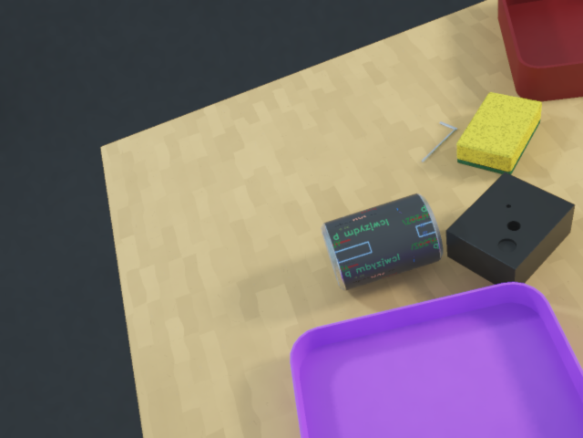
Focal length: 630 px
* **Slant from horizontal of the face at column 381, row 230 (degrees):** 22°
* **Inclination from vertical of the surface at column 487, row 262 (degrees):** 0°
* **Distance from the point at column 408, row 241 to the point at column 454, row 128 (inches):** 9.4in
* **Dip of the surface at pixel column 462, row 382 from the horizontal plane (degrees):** 0°
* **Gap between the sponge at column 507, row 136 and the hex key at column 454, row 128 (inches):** 0.9in
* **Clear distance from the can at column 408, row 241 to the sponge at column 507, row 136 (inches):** 4.1in
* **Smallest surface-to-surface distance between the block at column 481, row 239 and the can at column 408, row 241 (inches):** 0.4in
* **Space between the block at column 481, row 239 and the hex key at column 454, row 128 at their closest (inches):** 4.3in
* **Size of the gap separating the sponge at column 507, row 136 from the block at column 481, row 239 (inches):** 1.4in
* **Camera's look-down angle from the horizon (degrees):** 47°
